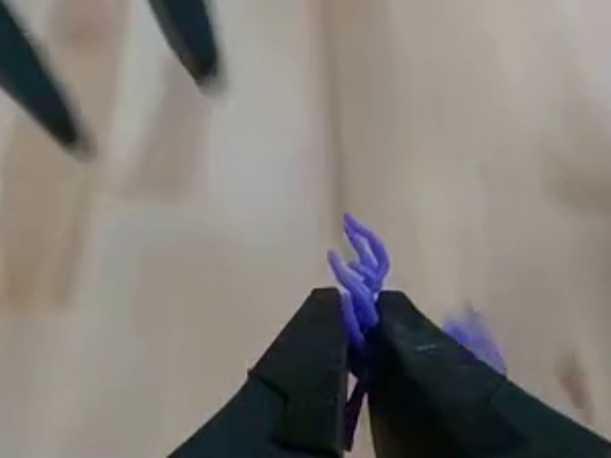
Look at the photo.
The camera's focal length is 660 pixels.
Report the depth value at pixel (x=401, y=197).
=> roughly 260 millimetres
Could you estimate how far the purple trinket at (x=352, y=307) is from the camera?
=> roughly 100 millimetres
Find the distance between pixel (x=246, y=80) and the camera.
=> roughly 301 millimetres
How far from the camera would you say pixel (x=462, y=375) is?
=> roughly 76 millimetres
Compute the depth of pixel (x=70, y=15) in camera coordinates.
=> roughly 334 millimetres
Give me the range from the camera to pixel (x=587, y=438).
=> roughly 64 millimetres
